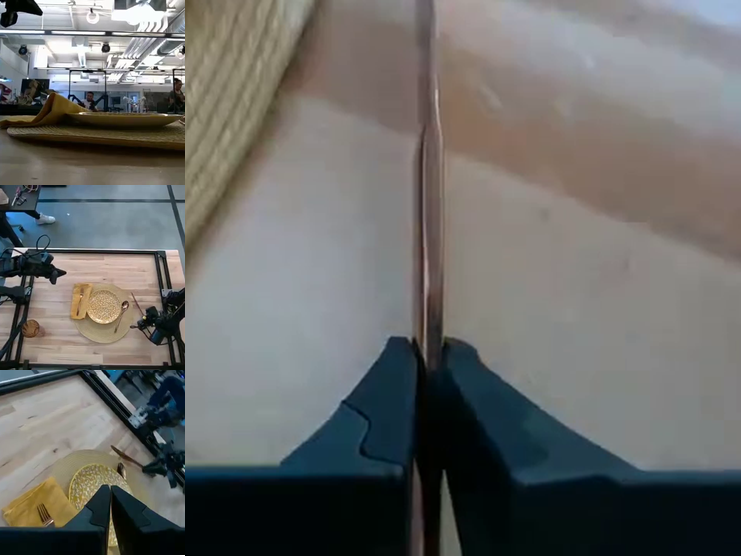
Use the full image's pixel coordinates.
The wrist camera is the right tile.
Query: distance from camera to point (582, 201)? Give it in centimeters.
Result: about 11.8 cm
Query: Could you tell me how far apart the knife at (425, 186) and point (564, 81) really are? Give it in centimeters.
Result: about 4.0 cm
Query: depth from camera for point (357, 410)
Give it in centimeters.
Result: about 7.1 cm
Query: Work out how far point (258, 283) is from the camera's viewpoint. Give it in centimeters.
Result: about 11.3 cm
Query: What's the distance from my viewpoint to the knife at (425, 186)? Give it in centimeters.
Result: about 11.7 cm
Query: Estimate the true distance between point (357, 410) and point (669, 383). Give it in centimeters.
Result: about 7.2 cm
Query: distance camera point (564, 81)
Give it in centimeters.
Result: about 12.1 cm
